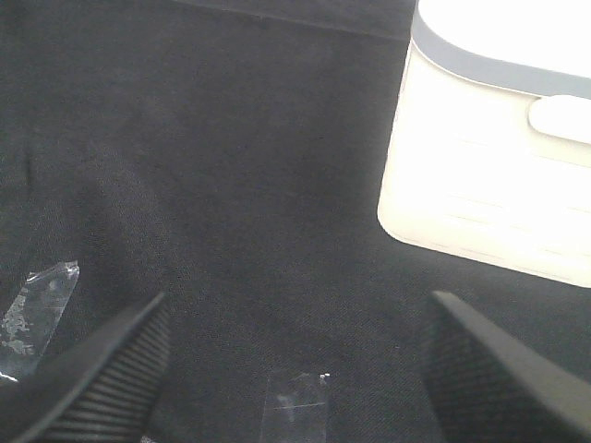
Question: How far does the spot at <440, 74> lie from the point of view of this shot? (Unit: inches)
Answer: 11.2

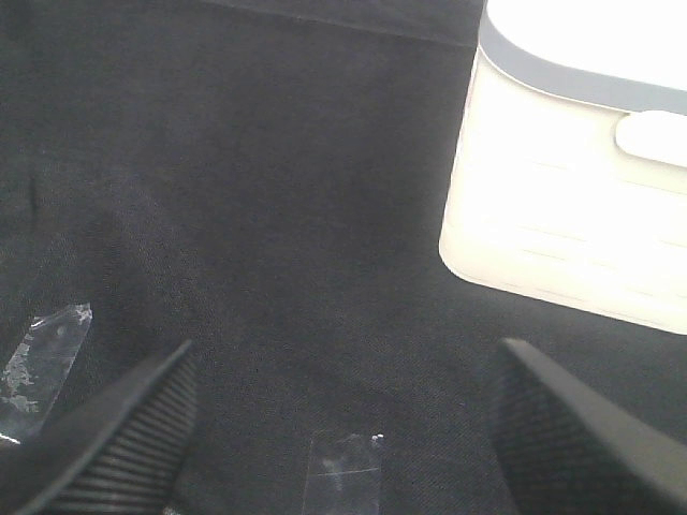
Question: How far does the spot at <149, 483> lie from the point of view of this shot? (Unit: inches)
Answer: 3.7

